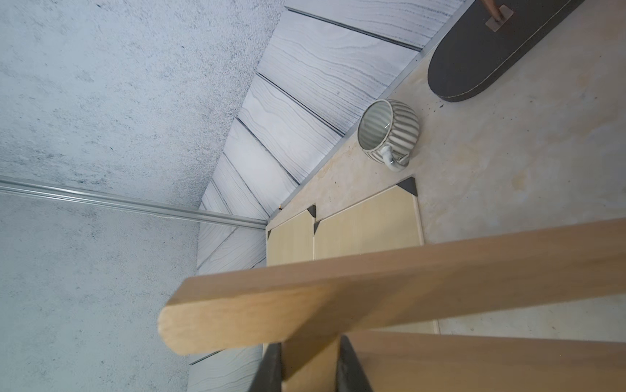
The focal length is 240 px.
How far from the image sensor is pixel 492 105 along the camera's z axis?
334 millimetres

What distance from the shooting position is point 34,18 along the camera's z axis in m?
0.39

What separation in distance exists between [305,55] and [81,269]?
0.77m

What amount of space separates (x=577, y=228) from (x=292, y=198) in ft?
2.38

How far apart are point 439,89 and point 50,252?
96.1 centimetres

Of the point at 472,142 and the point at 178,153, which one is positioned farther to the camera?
the point at 178,153

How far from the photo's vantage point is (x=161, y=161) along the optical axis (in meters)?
0.66

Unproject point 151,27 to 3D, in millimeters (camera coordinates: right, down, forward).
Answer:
(-276, -268, 420)

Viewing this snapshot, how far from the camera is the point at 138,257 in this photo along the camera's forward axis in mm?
726

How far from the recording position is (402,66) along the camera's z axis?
49.5 centimetres

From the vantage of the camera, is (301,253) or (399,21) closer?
(399,21)

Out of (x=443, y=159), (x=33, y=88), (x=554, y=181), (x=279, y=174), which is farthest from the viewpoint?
(x=279, y=174)

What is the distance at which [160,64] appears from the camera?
47.1 cm

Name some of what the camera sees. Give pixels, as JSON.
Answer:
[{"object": "standing easel", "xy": [344, 298]}]

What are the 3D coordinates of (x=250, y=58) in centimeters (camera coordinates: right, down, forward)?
(-12.4, -25.3, 48.8)

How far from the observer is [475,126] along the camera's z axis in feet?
1.14

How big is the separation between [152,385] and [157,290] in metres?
0.23

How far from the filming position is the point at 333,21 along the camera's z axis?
43.2cm
